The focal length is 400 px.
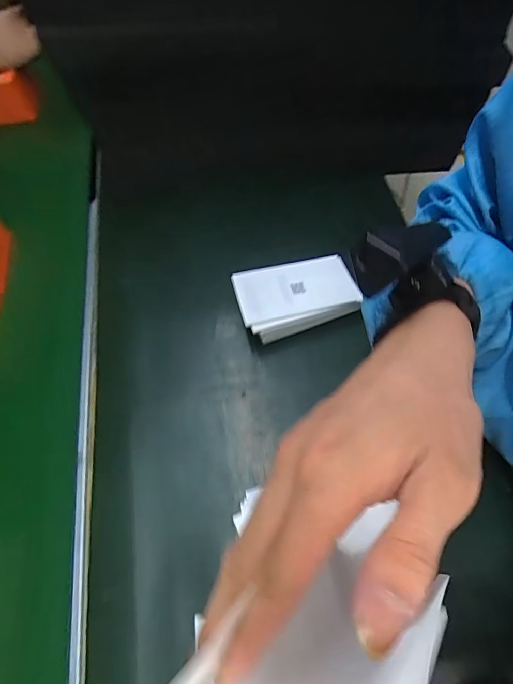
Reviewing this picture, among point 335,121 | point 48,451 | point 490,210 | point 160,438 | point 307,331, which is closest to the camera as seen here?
point 490,210

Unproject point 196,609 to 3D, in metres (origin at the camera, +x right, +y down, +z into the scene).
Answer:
(-0.044, 0.202, 0.298)

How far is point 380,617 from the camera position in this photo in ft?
0.367

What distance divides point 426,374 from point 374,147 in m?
0.478

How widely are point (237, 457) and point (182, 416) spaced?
0.231 feet

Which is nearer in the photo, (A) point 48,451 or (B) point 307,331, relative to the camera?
(B) point 307,331

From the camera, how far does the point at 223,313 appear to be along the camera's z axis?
472 millimetres

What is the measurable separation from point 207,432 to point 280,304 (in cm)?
14.9

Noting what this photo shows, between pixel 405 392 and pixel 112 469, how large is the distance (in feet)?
1.101

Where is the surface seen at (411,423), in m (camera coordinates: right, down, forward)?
(0.061, 0.032, 0.150)

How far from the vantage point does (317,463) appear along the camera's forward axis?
0.485ft

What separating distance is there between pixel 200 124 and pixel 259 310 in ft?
0.812

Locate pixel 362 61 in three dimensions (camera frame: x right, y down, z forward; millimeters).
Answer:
(126, -323, 482)

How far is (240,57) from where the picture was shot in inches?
17.43

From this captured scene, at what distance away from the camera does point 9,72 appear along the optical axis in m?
0.670

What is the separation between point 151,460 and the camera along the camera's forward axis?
40.1 centimetres

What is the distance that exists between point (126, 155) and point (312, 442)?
48.1 centimetres

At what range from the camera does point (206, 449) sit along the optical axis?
15.21 inches

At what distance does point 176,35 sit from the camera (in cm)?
42.5

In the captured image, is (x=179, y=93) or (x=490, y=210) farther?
(x=179, y=93)

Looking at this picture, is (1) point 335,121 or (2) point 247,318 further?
(1) point 335,121

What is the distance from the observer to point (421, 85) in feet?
1.633

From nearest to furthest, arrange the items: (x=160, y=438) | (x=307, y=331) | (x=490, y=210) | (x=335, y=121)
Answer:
(x=490, y=210), (x=160, y=438), (x=307, y=331), (x=335, y=121)
